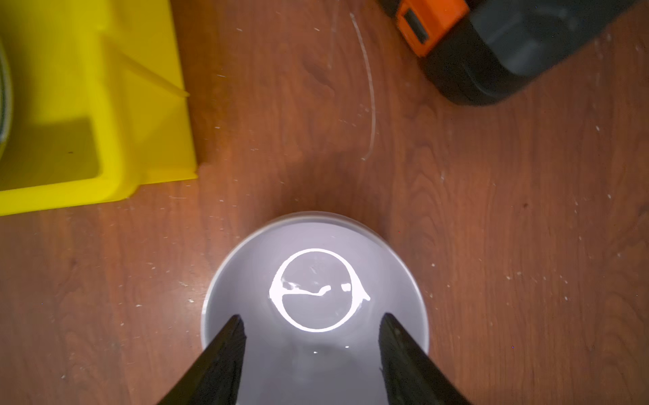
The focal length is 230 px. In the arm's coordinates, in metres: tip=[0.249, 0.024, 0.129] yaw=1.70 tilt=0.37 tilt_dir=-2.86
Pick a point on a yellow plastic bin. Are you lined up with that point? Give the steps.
Yellow plastic bin: at (100, 137)
Going straight down, the gripper lands at: (316, 243)
Offset right in the image: about -0.108 m
Offset up in the image: about 0.077 m
Image right, in the arm's axes = (cos(yaw), sin(yaw)) = (cos(1.70), sin(1.70)) = (-0.129, 0.992)
Image up, in the arm's axes = (-sin(yaw), cos(yaw)) = (-0.992, -0.129)
Move = offset right * image right + offset up * image up = -0.108 * (-0.129, 0.992) + 0.077 * (-0.992, -0.129) = (-0.062, -0.117) m
Target = tip + move = (0.249, 0.024) + (-0.062, -0.117) = (0.187, -0.093) m
Distance to move = sqrt((-0.062)^2 + (-0.117)^2) = 0.132 m
Lined up (within 0.02 m)? 0.132 >= 0.02, so no
